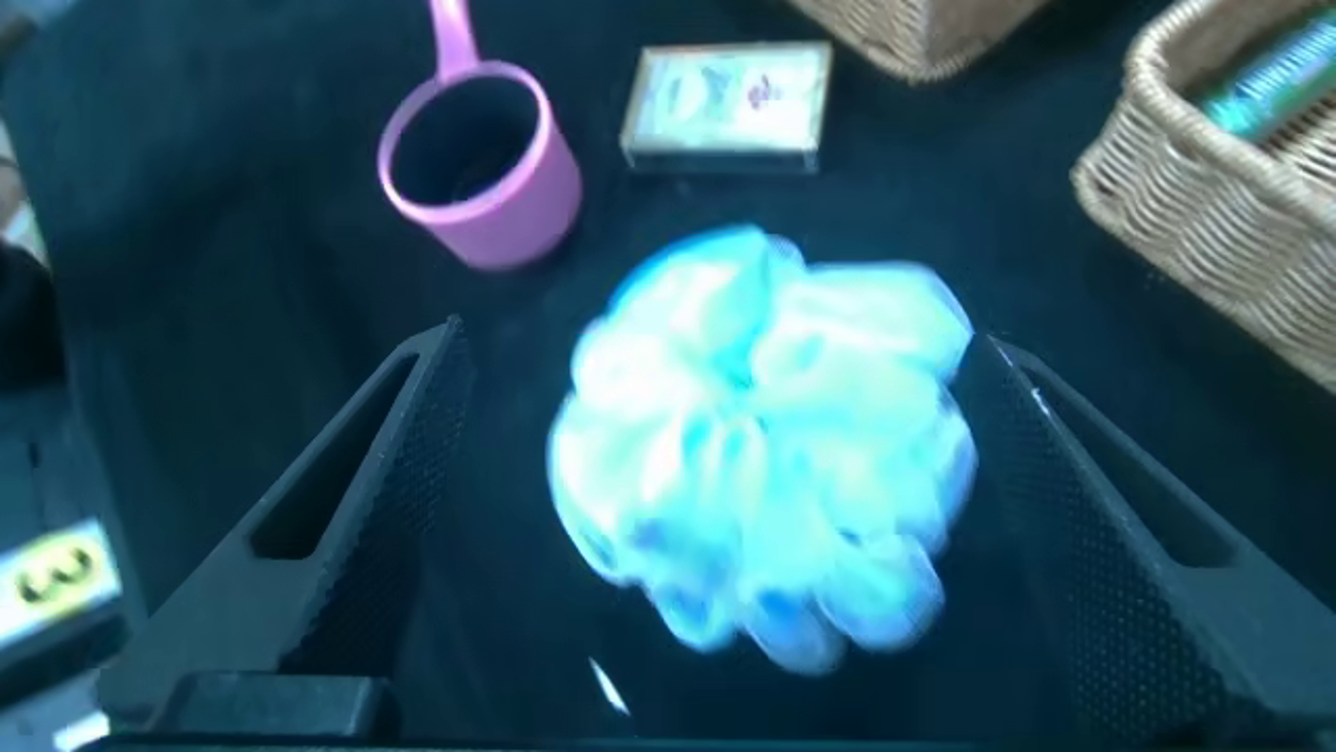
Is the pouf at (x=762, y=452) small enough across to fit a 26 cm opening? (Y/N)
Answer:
Y
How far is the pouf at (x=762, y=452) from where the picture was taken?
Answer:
0.183 m
